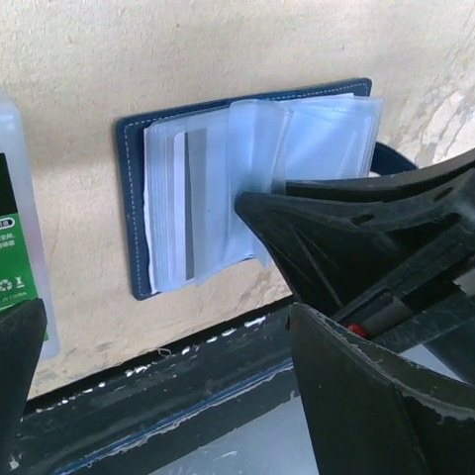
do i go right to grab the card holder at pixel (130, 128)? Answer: No
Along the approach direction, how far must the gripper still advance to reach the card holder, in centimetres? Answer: 8.5 cm
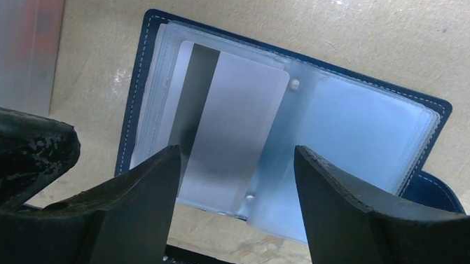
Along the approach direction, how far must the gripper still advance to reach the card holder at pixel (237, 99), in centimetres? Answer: 2.1 cm
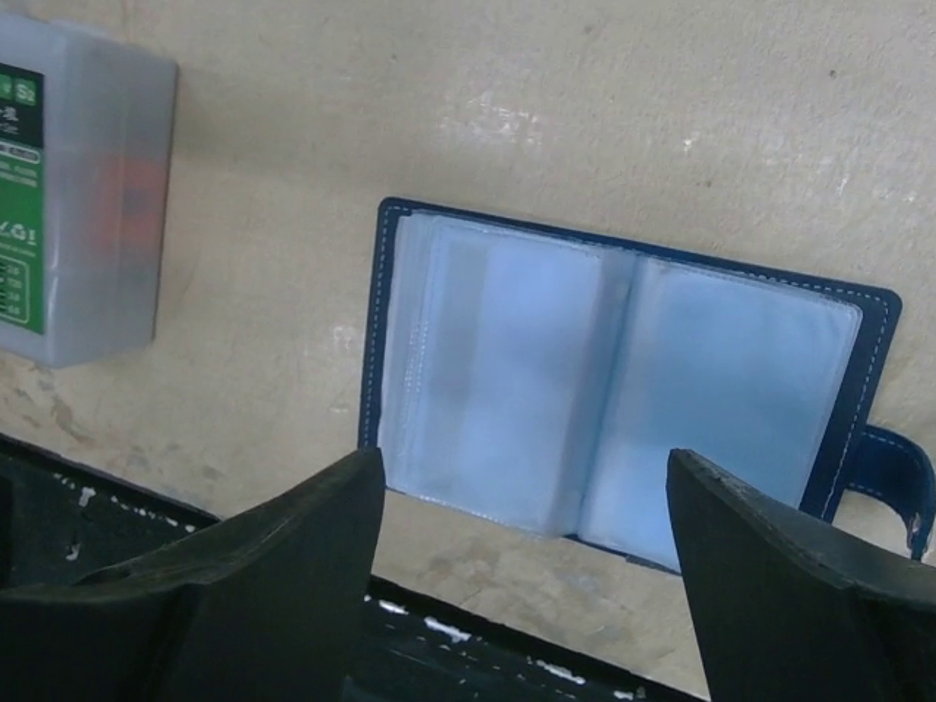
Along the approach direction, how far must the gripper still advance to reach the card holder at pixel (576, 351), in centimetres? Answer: 5.1 cm
